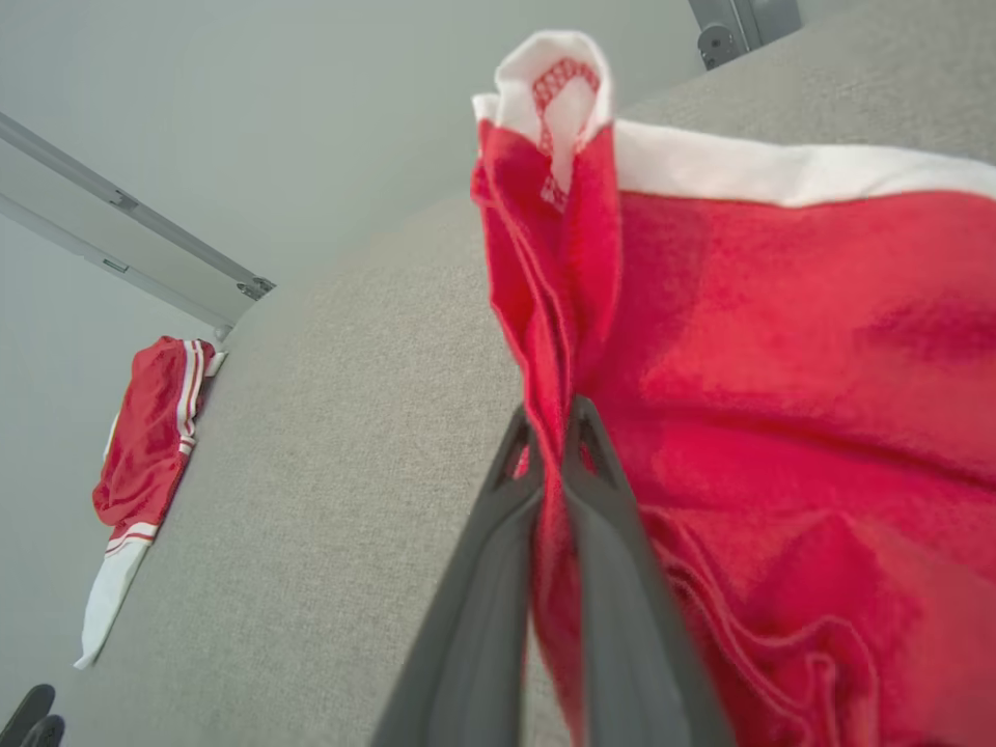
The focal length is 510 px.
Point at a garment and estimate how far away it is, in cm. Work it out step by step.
Location: (150, 439)
Edge pixels: (76, 667), (184, 340)
Size in the image = sqrt((184 - 76)^2 + (667 - 340)^2) = 344 px
Physical size: about 30.9 cm
Depth = focal length * physical size / size in the image = 510 * 30.9 / 344 = 45.8 cm
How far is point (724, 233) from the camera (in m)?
0.15
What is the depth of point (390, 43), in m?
0.61
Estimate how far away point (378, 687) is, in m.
0.22
